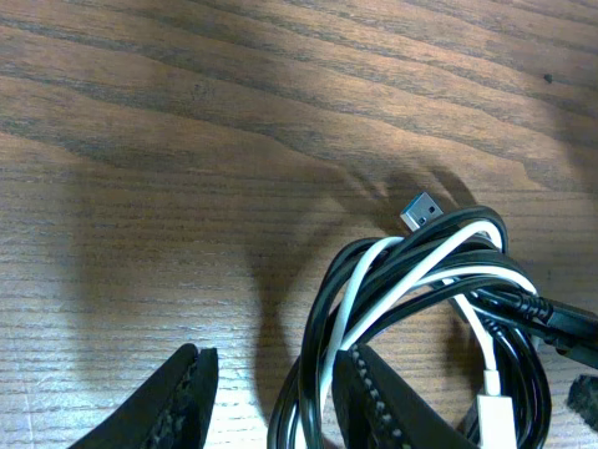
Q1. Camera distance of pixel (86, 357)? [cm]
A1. 12.3 cm

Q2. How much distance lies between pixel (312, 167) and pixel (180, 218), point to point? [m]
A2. 0.050 m

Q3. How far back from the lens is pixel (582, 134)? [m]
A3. 0.186 m

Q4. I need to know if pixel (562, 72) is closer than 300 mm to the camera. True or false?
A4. true

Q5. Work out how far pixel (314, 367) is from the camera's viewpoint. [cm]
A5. 10.8 cm

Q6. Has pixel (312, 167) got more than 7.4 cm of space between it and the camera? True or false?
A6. true

